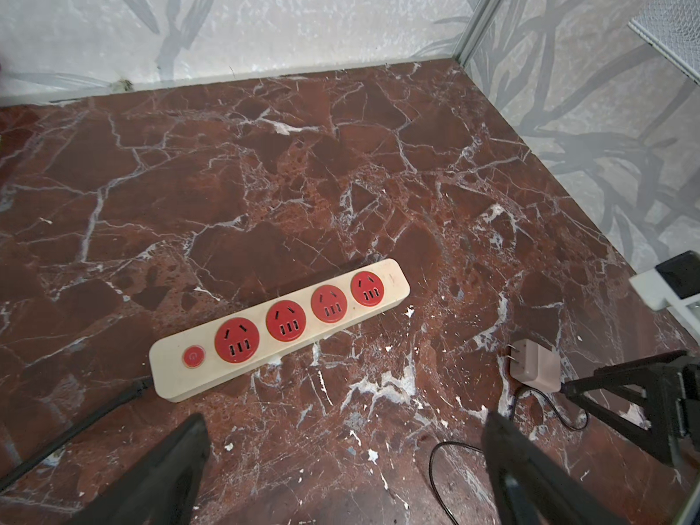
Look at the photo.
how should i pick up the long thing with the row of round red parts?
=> grip it across its narrow width near the middle, and avoid tugging on the black cord.
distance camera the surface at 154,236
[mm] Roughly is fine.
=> 302 millimetres
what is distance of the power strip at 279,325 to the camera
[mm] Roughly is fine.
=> 268 millimetres
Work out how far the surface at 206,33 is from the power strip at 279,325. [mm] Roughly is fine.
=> 398 millimetres
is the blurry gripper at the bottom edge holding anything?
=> no, nothing between its fingers
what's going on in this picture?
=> a white power strip with red sockets lies on a dark red marbled surface, with a small plug adapter and a black gripper over on the right.
